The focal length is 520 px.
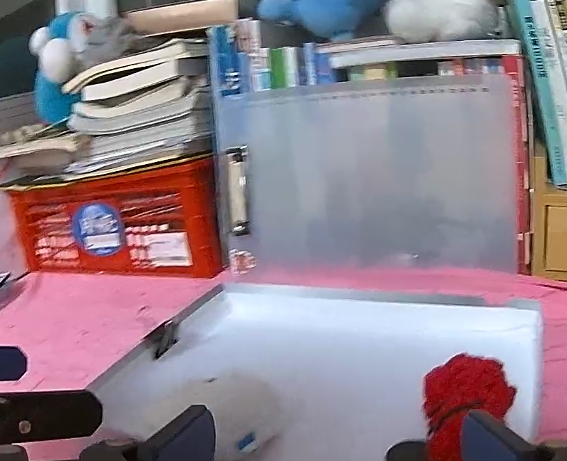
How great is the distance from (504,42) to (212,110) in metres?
0.334

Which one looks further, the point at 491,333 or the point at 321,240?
the point at 321,240

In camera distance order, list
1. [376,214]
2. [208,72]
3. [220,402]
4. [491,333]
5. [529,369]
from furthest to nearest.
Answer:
[208,72], [376,214], [491,333], [529,369], [220,402]

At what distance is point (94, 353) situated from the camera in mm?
471

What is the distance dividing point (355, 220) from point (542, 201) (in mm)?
199

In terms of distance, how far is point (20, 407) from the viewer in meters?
0.167

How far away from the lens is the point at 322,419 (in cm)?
32.6

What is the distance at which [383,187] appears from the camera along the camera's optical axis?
1.751 ft

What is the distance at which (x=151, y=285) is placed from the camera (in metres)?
0.636

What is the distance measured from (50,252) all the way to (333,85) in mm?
508

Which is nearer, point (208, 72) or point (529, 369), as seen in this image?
point (529, 369)

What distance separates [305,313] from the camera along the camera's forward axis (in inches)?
18.28

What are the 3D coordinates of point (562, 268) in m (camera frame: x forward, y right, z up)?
(0.478, 0.285, -0.034)

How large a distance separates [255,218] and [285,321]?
15.1 cm

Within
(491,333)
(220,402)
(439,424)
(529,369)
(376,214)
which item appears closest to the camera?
(439,424)

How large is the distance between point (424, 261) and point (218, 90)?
300 mm

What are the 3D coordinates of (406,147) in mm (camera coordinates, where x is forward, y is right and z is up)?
(516, 124, 86)

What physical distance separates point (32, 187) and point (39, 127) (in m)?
0.103

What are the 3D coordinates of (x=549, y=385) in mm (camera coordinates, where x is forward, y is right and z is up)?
(319, 187, -107)

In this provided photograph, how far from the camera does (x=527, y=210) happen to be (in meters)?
0.474

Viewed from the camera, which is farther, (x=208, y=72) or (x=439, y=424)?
(x=208, y=72)

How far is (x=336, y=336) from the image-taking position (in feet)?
1.396

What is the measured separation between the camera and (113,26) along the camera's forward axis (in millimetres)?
646
